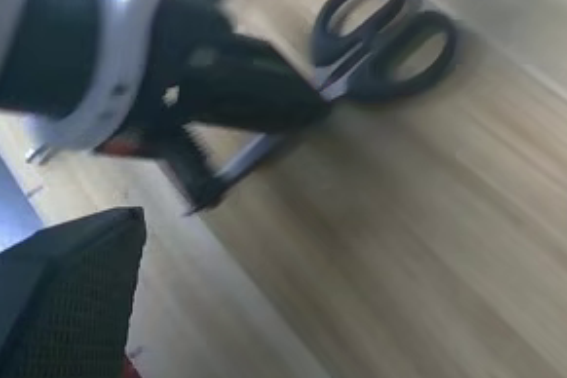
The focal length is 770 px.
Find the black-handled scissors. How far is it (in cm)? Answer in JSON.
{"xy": [359, 61], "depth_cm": 33.2}
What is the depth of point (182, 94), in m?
0.258
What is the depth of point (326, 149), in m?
0.326
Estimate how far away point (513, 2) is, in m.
0.334
